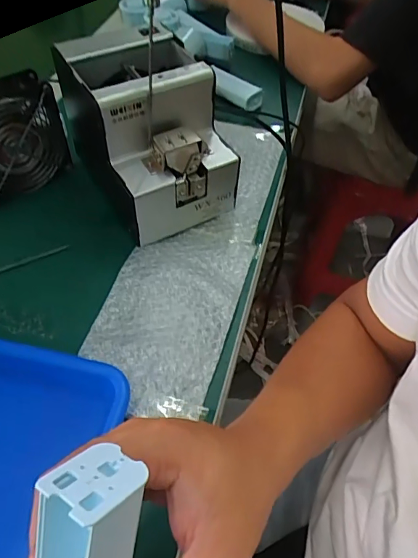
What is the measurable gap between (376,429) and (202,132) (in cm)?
33.6

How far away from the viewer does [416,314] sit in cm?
30.5

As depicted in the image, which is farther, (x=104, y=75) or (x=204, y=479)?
(x=104, y=75)

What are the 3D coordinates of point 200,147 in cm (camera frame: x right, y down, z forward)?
(-0.8, -13.1, 44.1)

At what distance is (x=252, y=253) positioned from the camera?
18.94 inches

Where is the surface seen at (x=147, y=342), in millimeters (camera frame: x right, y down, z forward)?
(-57, 59, 408)

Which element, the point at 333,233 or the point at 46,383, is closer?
the point at 46,383

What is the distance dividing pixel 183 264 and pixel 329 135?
0.555 m

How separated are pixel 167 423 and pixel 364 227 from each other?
1394mm

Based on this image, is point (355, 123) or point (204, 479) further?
point (355, 123)

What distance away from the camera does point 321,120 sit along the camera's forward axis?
906 millimetres

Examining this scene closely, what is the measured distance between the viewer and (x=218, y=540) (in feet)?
0.640

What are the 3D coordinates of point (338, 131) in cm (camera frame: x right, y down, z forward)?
(25.5, -29.1, 87.2)

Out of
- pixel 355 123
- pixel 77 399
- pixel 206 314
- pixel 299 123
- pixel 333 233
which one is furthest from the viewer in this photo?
pixel 333 233

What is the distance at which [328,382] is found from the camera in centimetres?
31.7

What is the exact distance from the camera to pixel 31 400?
37.4cm

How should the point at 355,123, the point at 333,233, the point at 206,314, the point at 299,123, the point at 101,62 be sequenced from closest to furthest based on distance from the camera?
the point at 206,314 → the point at 101,62 → the point at 299,123 → the point at 355,123 → the point at 333,233

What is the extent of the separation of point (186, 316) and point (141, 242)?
0.331 ft

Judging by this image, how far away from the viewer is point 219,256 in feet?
1.572

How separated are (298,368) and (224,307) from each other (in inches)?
4.55

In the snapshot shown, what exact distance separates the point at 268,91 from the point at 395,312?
40.7 cm

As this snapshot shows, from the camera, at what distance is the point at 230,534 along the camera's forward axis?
0.199m

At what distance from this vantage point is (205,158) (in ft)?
1.476
